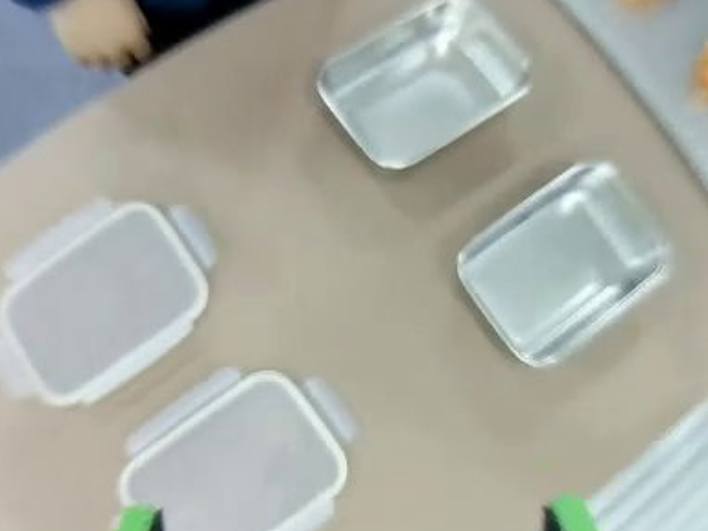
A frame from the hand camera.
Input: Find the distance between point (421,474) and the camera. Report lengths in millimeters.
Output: 574 mm
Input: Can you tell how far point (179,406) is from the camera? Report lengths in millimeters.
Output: 571 mm
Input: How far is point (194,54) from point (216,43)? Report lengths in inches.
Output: 1.0 in
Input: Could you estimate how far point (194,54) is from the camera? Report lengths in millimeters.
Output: 649 mm
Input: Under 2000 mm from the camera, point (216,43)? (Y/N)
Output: Y
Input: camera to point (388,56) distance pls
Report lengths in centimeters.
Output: 64.3 cm
